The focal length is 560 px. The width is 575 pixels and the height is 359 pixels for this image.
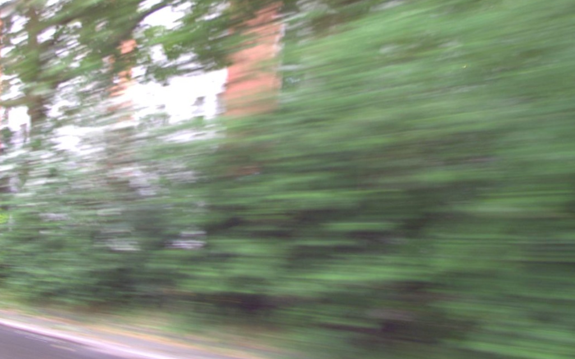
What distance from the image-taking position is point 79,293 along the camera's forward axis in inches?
281

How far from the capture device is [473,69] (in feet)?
15.1

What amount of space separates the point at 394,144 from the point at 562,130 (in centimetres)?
105

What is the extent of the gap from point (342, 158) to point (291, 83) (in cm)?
93

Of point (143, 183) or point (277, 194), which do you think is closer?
point (277, 194)

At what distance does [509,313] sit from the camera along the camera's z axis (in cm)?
568

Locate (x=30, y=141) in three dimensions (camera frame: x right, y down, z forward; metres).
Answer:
(-4.43, -0.65, 9.23)

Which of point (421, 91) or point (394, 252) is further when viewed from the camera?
point (394, 252)

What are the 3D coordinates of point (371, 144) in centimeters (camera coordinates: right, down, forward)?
(70, -29, 498)

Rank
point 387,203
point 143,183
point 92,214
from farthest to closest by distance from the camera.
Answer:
point 143,183, point 92,214, point 387,203

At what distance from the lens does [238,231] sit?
5.77 metres

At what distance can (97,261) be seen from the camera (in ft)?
23.8

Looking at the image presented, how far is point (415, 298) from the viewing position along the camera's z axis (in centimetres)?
491

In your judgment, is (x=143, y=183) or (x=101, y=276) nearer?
(x=101, y=276)

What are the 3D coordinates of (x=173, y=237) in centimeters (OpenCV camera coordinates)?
(-131, 65, 630)

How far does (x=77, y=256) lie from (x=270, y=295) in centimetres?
250

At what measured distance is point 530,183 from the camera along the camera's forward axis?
4.21 m

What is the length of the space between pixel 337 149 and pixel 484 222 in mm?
1271

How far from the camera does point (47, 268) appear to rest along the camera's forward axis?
757cm

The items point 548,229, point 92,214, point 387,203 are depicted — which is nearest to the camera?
point 548,229

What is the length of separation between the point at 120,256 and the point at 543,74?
216 inches

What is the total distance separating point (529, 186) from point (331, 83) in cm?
185

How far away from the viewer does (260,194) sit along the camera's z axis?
18.2ft
